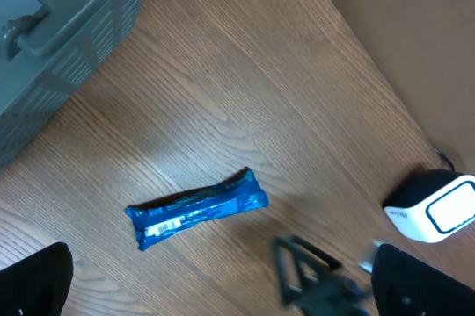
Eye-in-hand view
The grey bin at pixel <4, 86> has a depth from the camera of 6.4 inches.
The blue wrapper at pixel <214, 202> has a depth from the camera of 15.6 inches.
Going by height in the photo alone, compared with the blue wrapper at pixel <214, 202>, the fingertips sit lower.
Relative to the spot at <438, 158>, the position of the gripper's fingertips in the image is lower.
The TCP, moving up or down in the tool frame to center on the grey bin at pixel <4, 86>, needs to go 1.5 inches up.
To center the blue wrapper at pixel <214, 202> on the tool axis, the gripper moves 0.3 inches left and 6.2 inches down.
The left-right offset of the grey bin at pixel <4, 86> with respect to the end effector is 4.8 inches left.
